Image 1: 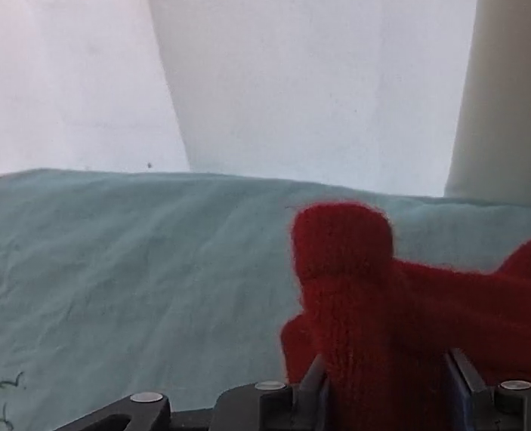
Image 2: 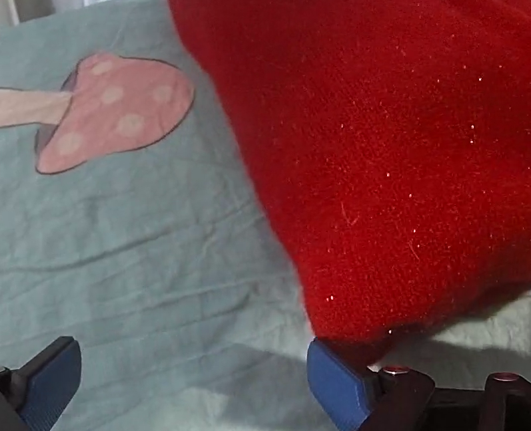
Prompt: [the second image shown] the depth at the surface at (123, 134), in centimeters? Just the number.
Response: 26.6

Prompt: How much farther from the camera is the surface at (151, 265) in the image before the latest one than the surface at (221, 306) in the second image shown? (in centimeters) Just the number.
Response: 7.7

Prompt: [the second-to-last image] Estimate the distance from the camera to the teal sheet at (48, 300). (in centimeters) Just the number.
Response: 28.6

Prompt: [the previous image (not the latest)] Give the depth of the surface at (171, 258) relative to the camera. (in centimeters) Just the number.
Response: 29.2

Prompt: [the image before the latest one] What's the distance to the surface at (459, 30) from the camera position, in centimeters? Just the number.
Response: 28.4

